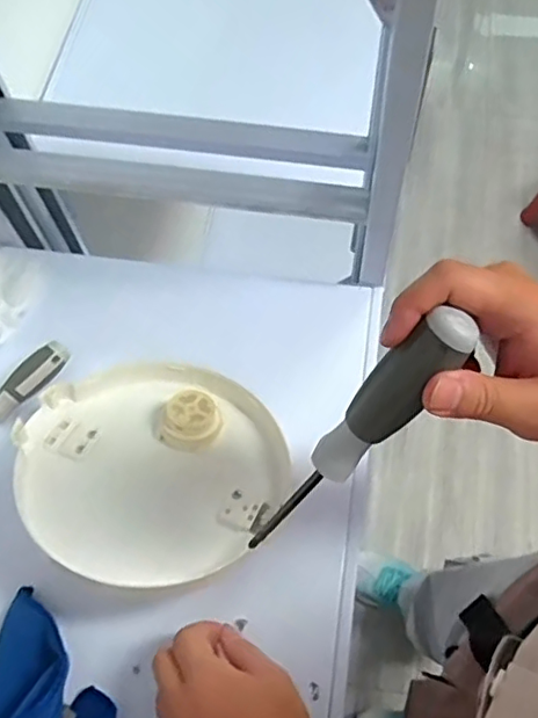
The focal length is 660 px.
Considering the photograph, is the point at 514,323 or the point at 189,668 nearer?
the point at 514,323

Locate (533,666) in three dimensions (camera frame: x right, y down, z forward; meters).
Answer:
(0.134, 0.155, 0.323)

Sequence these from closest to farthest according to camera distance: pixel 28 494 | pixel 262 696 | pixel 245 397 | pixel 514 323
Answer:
pixel 514 323, pixel 262 696, pixel 28 494, pixel 245 397

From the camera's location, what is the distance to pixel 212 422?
0.556 m

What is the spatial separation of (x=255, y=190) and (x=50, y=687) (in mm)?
430

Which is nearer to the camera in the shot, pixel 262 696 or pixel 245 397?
pixel 262 696

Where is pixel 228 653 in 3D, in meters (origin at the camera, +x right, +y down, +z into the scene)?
(-0.028, 0.209, 0.469)

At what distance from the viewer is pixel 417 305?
11.82 inches

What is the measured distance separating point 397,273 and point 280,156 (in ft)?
3.929

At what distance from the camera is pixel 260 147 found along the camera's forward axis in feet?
2.028

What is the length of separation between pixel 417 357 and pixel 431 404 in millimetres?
23

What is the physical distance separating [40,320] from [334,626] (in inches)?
15.08

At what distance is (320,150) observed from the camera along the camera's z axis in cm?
60.8

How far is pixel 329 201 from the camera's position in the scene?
0.588m

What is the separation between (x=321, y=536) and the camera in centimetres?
56.1

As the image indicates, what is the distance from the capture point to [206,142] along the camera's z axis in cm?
62.1

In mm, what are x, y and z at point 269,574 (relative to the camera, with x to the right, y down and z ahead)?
(1, 180, 552)

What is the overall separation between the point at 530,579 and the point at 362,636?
2.996 ft

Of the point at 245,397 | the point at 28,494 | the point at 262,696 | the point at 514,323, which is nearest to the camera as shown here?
the point at 514,323

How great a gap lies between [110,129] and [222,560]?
1.345 feet

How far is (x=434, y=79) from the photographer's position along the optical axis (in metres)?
1.918

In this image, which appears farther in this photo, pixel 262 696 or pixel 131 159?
pixel 131 159

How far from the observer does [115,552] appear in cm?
48.0
